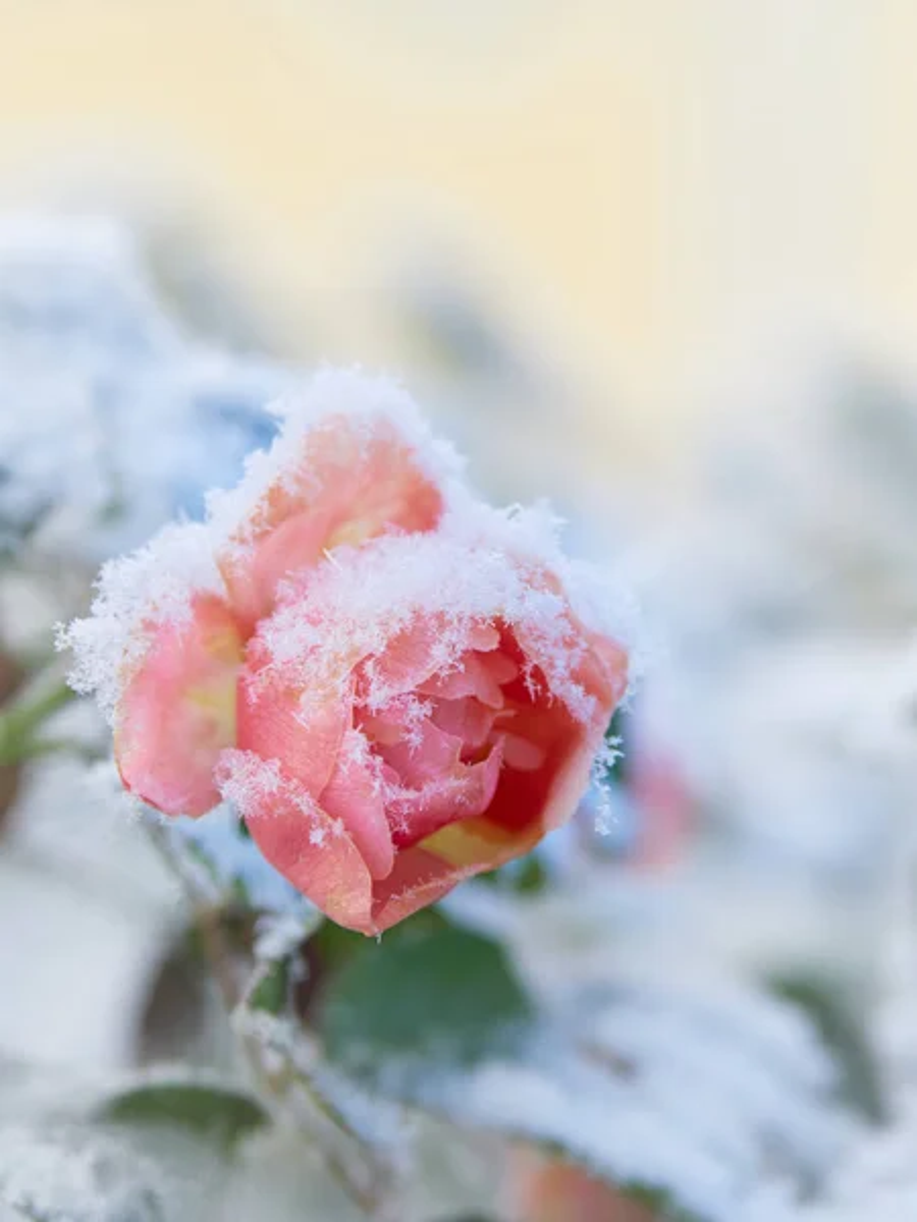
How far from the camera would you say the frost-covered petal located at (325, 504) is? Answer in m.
0.193 meters
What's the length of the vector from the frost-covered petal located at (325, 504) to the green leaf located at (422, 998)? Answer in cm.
9.8 centimeters
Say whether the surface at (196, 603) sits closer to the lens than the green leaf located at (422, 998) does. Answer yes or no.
yes
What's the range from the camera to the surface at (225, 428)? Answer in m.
0.240 meters
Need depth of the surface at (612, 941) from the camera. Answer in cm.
34.5 centimeters
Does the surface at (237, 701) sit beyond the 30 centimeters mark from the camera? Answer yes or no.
no
